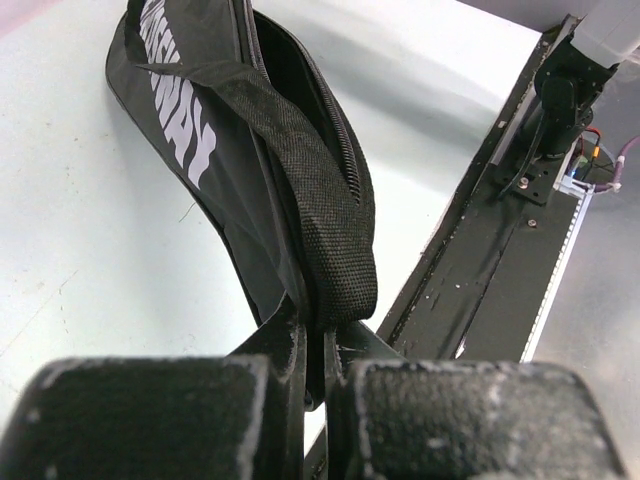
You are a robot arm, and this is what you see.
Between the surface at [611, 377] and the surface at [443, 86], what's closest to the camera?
the surface at [611, 377]

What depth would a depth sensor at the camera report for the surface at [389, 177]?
roughly 50 centimeters

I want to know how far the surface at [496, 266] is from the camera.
roughly 44 centimeters

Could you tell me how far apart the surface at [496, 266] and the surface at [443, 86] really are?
roughly 29 centimeters

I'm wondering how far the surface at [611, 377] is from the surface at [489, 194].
roughly 24 centimeters

